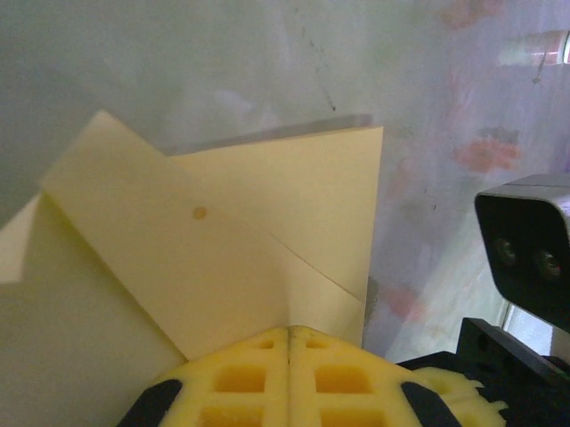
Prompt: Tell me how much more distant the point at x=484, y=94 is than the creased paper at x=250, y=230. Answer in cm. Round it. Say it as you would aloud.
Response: ten centimetres

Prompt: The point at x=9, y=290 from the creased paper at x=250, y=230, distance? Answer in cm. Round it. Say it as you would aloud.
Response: four centimetres

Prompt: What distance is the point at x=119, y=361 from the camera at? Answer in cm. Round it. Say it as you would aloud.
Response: six centimetres

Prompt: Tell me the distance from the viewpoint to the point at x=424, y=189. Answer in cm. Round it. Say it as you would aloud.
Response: fifteen centimetres

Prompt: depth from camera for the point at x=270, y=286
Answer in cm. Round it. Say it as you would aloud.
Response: nine centimetres

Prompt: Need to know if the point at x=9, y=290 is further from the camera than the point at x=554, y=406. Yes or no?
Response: no

